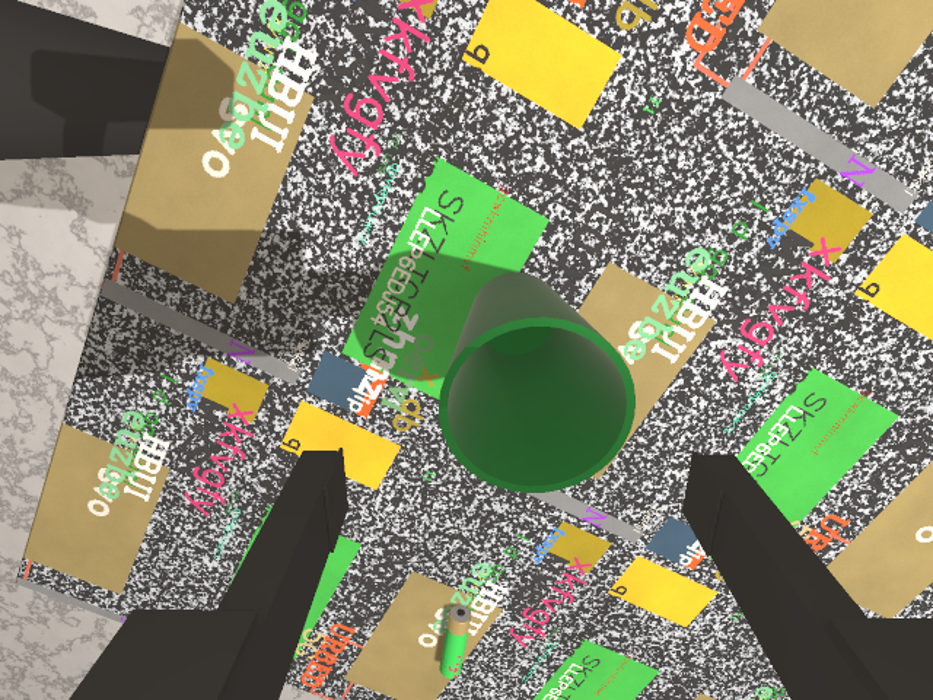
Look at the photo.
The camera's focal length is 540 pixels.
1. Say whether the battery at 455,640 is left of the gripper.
Yep
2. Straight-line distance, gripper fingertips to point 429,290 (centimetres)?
16.8 centimetres in a straight line.
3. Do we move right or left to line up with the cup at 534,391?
Hmm, right.
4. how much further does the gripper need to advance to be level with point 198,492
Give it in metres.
0.164 metres or so.
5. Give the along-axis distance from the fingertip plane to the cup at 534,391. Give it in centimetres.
It's 12.2 centimetres.
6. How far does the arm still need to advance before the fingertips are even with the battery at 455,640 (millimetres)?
148 millimetres in the pointing direction.
